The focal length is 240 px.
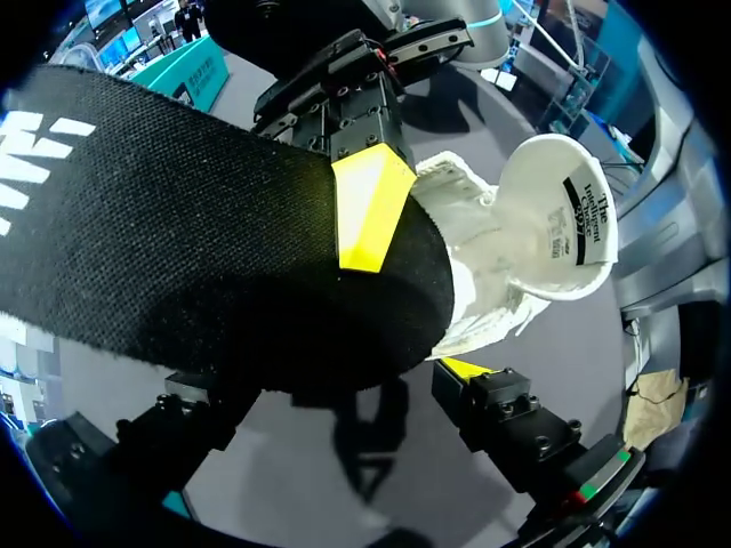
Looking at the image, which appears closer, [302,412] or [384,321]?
[384,321]

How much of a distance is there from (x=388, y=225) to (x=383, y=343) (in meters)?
0.04

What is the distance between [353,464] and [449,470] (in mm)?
88

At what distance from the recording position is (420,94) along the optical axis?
1.042 ft

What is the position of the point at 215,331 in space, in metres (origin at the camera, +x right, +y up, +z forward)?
(-0.030, -0.012, 0.044)

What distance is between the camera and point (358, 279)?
77 mm

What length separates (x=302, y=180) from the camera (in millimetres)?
62

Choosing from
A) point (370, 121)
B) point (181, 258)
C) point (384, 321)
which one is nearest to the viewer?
point (181, 258)

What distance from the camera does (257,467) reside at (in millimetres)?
151

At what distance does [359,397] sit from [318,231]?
159 millimetres

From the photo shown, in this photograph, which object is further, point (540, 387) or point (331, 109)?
point (540, 387)

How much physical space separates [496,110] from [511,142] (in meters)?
0.10

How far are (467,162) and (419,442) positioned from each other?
312mm

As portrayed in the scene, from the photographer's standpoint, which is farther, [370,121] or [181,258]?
[370,121]

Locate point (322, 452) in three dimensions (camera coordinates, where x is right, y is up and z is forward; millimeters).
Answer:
(-29, -150, 160)

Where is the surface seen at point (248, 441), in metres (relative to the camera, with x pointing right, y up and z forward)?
(-0.097, -0.149, 0.160)

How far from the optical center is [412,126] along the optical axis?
282mm

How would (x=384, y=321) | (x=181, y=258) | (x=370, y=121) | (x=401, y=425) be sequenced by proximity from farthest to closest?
(x=401, y=425)
(x=384, y=321)
(x=370, y=121)
(x=181, y=258)

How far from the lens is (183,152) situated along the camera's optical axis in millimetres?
36

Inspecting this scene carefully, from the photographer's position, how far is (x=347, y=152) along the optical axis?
6.8 cm

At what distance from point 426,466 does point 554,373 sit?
6.36 inches

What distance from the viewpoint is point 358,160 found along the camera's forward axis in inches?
2.62

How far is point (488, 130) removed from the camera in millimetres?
291
